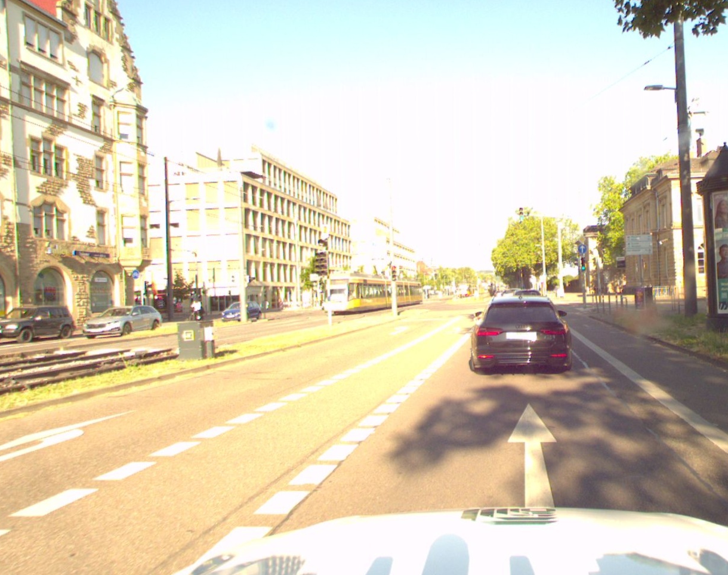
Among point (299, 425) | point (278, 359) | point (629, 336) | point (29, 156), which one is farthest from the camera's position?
point (29, 156)

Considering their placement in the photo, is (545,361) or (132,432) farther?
(545,361)

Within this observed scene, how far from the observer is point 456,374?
1016 cm

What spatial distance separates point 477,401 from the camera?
756 cm

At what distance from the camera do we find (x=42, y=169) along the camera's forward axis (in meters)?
38.5

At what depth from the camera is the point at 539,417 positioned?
21.2 ft

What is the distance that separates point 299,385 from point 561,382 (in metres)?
4.32

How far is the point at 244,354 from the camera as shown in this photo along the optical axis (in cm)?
1471

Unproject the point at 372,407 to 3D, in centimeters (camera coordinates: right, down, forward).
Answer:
(19, 156, 779)

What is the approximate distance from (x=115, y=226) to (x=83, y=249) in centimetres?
342

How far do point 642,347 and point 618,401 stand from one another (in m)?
6.77

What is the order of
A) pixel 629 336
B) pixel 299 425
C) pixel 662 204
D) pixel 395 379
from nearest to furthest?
pixel 299 425 < pixel 395 379 < pixel 629 336 < pixel 662 204

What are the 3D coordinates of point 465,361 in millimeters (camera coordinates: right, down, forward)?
(2229, 1551, 12156)

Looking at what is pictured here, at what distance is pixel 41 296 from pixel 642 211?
49.1 meters

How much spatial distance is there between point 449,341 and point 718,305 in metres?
7.81

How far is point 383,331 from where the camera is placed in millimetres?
22290

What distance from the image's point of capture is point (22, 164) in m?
37.2

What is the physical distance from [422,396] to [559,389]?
80.2 inches

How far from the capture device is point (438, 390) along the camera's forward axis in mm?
8748

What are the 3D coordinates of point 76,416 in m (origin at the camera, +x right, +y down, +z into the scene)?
(-3.50, 1.64, 8.52)

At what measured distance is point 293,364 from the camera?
13.0 meters

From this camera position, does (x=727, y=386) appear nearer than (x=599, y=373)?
Yes

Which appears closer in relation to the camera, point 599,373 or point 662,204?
point 599,373
